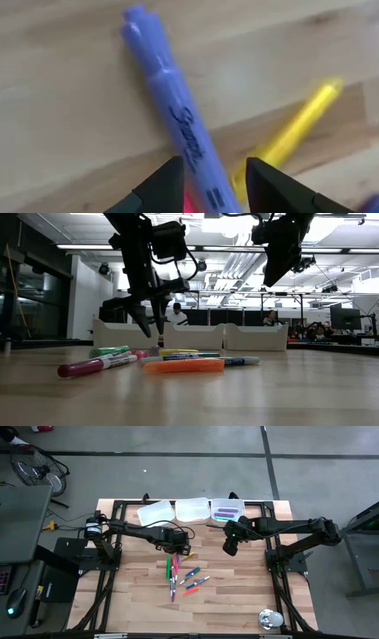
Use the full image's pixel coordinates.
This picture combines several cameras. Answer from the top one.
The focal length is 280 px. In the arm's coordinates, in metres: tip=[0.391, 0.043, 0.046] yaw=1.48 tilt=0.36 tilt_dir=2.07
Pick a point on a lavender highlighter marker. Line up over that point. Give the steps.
Lavender highlighter marker: at (180, 125)
Where the gripper would land: (200, 156)
Error right in the image ~ -0.011 m
Error up in the image ~ 0.016 m
Image right, in the arm's axes = (cos(yaw), sin(yaw)) = (cos(1.48), sin(1.48)) = (0.091, 0.996)
Image up, in the arm's axes = (-sin(yaw), cos(yaw)) = (-0.996, 0.091)
Move = error right * image right + error up * image up = -0.011 * (0.091, 0.996) + 0.016 * (-0.996, 0.091) = (-0.017, -0.009) m
Target = tip + move = (0.391, 0.043) + (-0.017, -0.009) = (0.374, 0.034) m
Distance to move = sqrt((-0.017)**2 + (-0.009)**2) = 0.019 m
Lined up to begin with (within 0.02 m)? 0.019 < 0.02, so yes
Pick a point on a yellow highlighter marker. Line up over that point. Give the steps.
Yellow highlighter marker: at (295, 129)
Where the gripper would land: (200, 156)
Error right in the image ~ 0.055 m
Error up in the image ~ 0.010 m
Image right, in the arm's axes = (cos(yaw), sin(yaw)) = (cos(1.48), sin(1.48)) = (0.091, 0.996)
Image up, in the arm's axes = (-sin(yaw), cos(yaw)) = (-0.996, 0.091)
Move = error right * image right + error up * image up = 0.055 * (0.091, 0.996) + 0.010 * (-0.996, 0.091) = (-0.005, 0.056) m
Target = tip + move = (0.391, 0.043) + (-0.005, 0.056) = (0.386, 0.099) m
Distance to move = sqrt((-0.005)**2 + 0.056**2) = 0.056 m
Lined up to begin with (within 0.02 m)? 0.056 >= 0.02, so no
